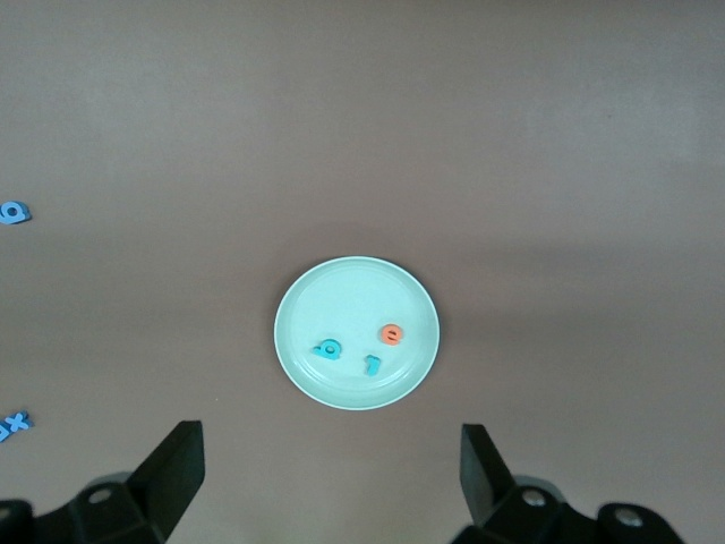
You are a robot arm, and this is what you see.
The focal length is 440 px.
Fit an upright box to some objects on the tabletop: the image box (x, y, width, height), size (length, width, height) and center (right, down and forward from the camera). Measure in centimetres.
1. turquoise plate: [274, 256, 166, 154], [19.4, 19.0, 1.7], [-0.7, 7.7, 54.0] cm

